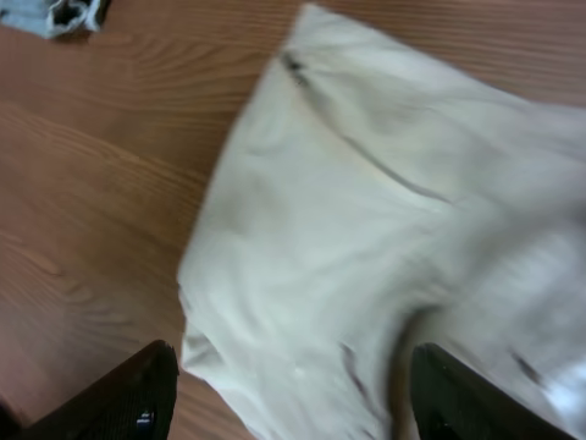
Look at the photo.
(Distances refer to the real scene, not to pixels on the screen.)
the point at x=38, y=81 → the point at x=188, y=392 length - 0.454 meters
range the point at x=458, y=120 to the point at x=159, y=230 - 0.294 meters
sensor-to-point at x=458, y=120 distance - 0.196 meters
the point at x=497, y=407 observed depth - 0.062 meters
distance from camera to the point at x=216, y=100 - 0.365 meters
the point at x=159, y=230 depth from viewpoint - 0.389 meters
camera proximity the point at x=38, y=81 vs the point at x=370, y=383 - the point at x=370, y=383
